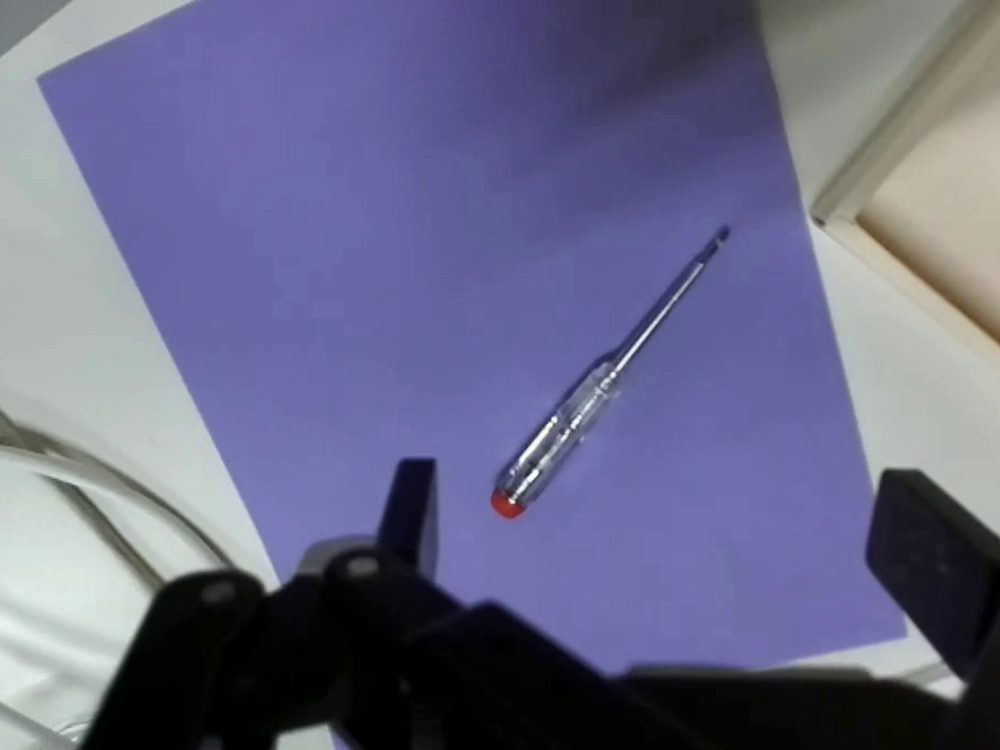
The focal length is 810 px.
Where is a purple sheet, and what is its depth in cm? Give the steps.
Location: (417, 183)
Opposite edges: (196, 404), (813, 254)
Span in the image = √((813 - 196)² + (404 - 254)²) = 635 px
True span ≈ 25.9 cm
Depth = focal length × true span / span in the image = 810 × 25.9 / 635 = 33.0 cm
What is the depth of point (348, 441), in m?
0.35
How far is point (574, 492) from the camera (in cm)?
34.3
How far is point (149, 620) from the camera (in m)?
0.10
